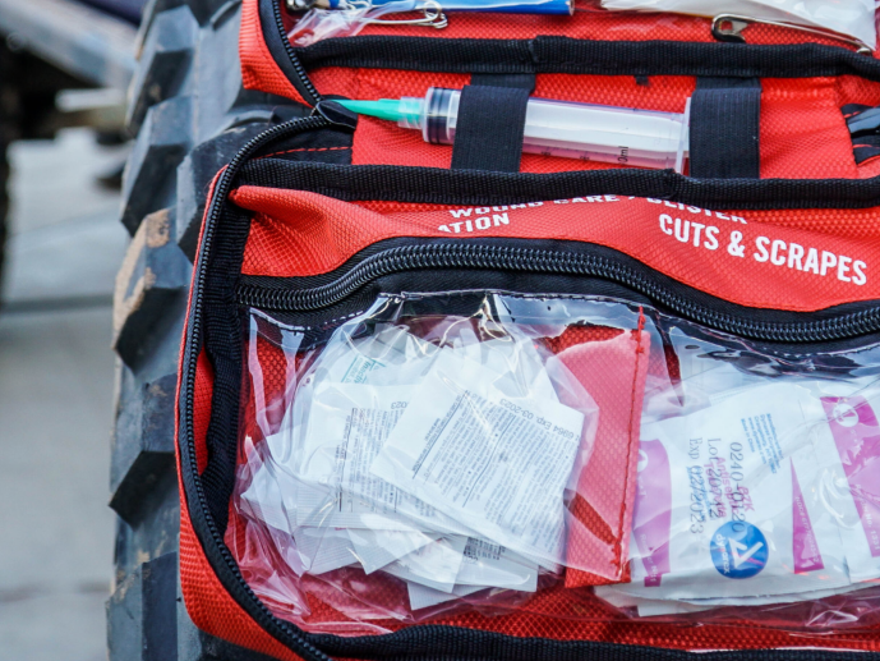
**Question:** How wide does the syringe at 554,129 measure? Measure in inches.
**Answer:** around 0.7 inches

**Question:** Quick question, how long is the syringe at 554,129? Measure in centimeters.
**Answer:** around 11.5 centimeters

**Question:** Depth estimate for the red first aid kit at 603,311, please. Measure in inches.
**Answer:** around 23.2 inches

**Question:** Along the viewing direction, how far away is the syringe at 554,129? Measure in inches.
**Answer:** around 25.5 inches

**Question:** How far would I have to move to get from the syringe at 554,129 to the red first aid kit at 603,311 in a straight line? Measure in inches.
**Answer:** around 3.2 inches

